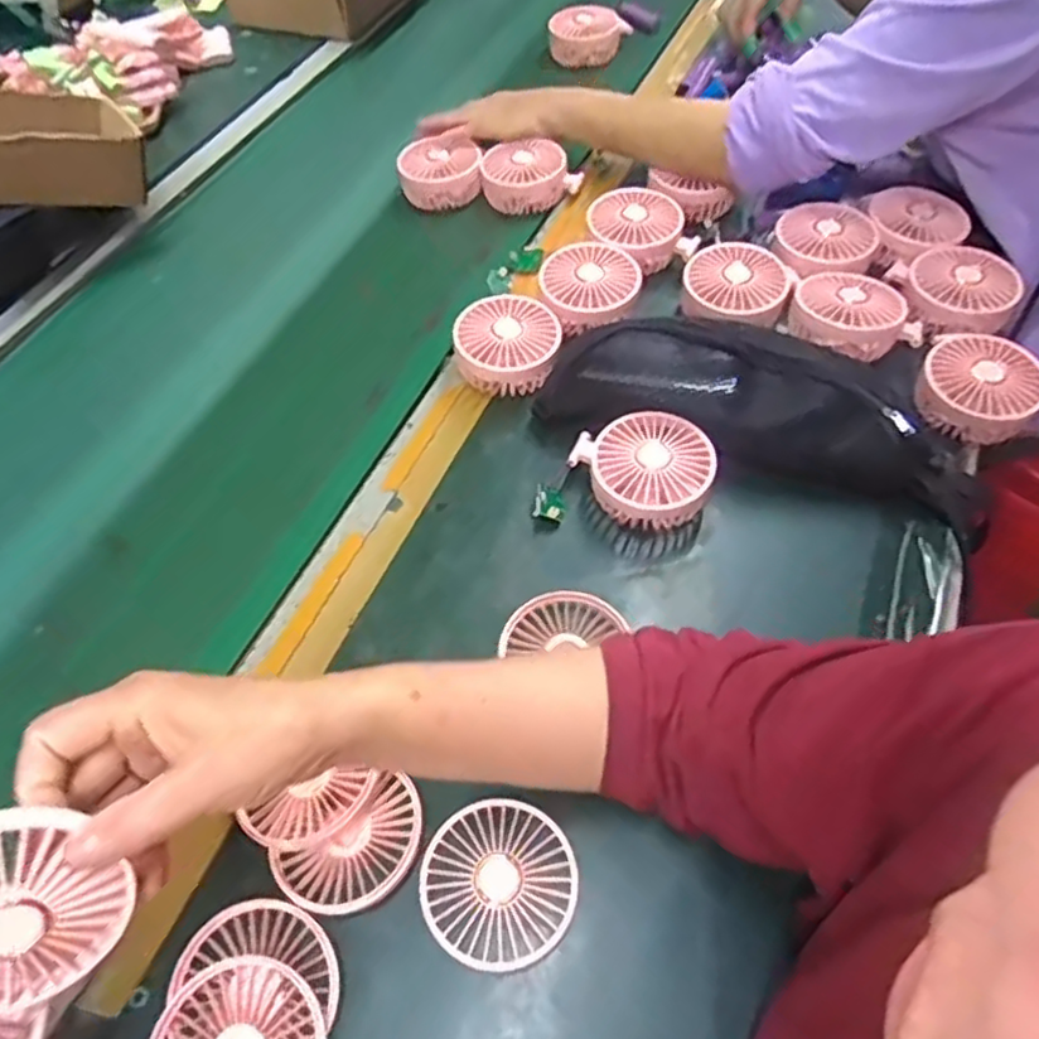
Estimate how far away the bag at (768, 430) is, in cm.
59.4
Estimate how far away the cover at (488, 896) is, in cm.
44.9
